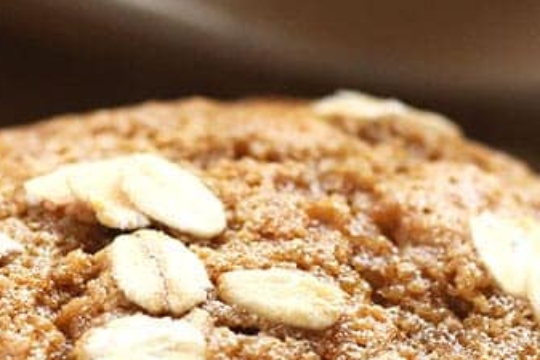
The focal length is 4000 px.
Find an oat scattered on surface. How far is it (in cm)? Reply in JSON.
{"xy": [133, 194], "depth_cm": 30.1}
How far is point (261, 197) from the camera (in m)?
0.30
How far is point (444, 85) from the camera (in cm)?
34.7
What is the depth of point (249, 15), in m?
0.35
